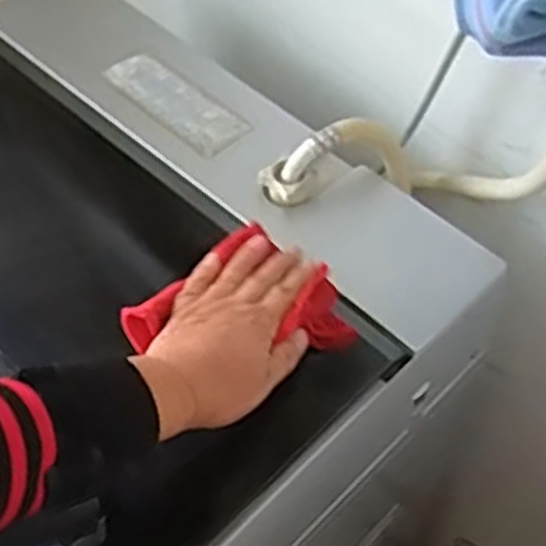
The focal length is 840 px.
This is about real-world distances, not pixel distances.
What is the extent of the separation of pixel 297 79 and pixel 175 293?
0.353 m

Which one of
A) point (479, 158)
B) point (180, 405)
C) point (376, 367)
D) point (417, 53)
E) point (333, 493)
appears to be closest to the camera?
point (180, 405)

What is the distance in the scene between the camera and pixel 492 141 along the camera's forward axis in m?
0.718

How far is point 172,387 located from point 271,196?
24.7cm

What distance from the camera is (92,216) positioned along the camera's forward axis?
2.864 feet

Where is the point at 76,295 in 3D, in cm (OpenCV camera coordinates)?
(-20.5, 2.5, 89.5)

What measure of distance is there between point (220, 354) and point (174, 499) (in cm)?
12.9

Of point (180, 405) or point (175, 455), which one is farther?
point (175, 455)

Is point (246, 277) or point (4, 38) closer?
point (246, 277)

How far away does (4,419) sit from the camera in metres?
0.411

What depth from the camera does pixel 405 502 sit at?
3.977 feet

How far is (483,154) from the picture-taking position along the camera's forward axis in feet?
2.402

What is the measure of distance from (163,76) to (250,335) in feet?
1.113

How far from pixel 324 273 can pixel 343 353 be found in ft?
0.205

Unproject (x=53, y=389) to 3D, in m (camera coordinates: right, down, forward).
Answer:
(-0.113, 0.061, 0.436)

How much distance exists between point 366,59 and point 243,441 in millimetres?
437

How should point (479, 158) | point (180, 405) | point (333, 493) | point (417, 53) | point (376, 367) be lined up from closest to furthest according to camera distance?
point (180, 405) < point (376, 367) < point (333, 493) < point (479, 158) < point (417, 53)

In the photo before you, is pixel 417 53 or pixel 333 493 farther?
pixel 417 53

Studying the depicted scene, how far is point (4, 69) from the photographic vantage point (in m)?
0.796

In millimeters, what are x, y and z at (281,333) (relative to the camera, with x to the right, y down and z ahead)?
(6, 40, 552)

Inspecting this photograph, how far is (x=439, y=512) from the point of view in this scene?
4.006 feet

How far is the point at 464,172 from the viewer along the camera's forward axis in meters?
0.749

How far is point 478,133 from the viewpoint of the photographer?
0.722 m
